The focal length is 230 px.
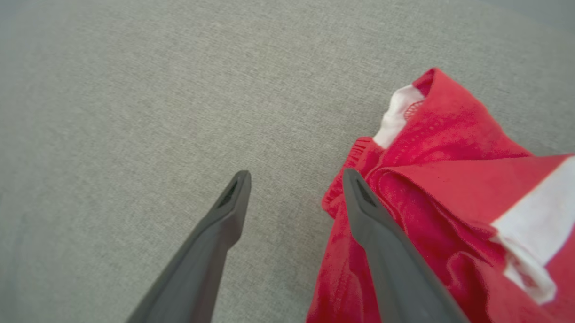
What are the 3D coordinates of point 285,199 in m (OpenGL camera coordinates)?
(-0.002, -0.027, -0.164)

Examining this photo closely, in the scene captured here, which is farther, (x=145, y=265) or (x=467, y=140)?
(x=145, y=265)

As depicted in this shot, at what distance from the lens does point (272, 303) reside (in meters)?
0.151

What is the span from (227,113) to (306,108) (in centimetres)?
6.4

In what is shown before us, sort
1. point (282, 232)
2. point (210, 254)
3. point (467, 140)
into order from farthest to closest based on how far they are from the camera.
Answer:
point (282, 232) > point (467, 140) > point (210, 254)

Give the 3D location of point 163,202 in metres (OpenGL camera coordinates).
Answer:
(-0.095, -0.031, -0.177)

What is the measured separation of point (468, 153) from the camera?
0.115 m

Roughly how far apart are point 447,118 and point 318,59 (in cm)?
11.5

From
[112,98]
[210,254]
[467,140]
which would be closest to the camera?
[210,254]

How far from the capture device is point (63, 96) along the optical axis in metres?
0.220

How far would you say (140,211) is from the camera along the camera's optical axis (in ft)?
0.585

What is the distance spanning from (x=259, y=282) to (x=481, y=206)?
13.2 centimetres

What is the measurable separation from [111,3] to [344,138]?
0.303 m

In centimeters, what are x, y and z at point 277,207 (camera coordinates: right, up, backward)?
(-0.7, -3.3, -16.4)

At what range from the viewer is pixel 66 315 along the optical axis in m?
0.176

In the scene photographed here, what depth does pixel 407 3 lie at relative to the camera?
0.207 metres

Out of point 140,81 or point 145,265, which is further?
point 140,81

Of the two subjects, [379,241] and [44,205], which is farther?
[44,205]

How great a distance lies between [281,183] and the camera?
0.550 ft

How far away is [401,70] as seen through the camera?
7.16 inches

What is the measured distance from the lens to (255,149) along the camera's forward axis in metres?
0.176

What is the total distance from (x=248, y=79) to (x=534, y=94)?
224 mm

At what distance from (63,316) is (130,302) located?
71 mm
